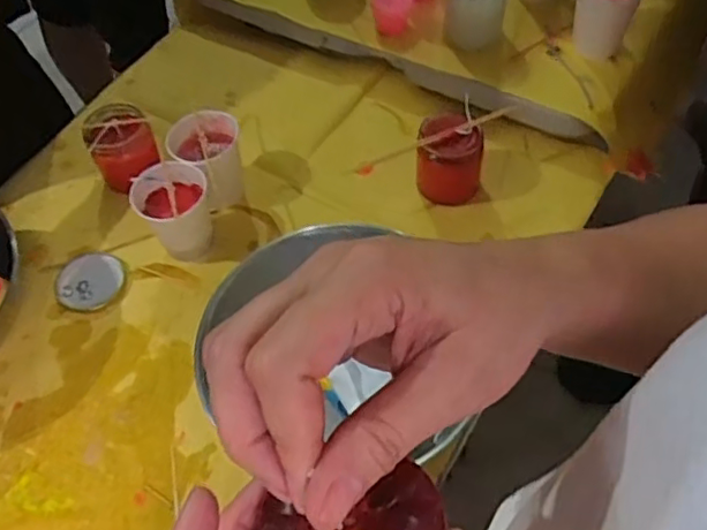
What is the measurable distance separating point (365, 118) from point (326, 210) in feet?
0.46

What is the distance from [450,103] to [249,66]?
0.26m

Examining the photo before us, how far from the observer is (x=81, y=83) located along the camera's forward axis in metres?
1.49

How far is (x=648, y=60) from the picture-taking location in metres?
0.82

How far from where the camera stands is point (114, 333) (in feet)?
2.23

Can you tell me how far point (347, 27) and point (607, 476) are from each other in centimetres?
69.1

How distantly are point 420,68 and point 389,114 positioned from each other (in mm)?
64

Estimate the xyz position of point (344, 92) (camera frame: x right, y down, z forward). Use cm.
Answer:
(-1.1, -20.9, 85.1)

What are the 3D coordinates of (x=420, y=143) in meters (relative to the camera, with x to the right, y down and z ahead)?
(0.067, -0.122, 0.704)

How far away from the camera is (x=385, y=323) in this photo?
0.707 ft

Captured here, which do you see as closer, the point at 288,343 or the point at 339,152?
the point at 288,343

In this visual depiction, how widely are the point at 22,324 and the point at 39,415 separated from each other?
106 mm

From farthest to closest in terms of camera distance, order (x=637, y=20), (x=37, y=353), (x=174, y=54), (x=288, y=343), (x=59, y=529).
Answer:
(x=174, y=54) > (x=637, y=20) > (x=37, y=353) > (x=59, y=529) > (x=288, y=343)

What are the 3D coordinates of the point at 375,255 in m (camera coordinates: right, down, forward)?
(0.007, -0.003, 0.216)

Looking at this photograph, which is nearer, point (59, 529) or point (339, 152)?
point (59, 529)

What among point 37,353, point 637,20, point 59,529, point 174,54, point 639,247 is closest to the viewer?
point 639,247

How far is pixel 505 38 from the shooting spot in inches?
31.18

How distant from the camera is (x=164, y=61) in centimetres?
88.3

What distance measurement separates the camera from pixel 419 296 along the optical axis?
0.700 ft

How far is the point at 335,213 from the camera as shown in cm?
77.1

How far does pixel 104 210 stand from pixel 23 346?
0.17 meters

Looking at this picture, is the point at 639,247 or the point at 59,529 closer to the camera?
the point at 639,247

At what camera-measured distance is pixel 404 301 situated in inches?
8.33
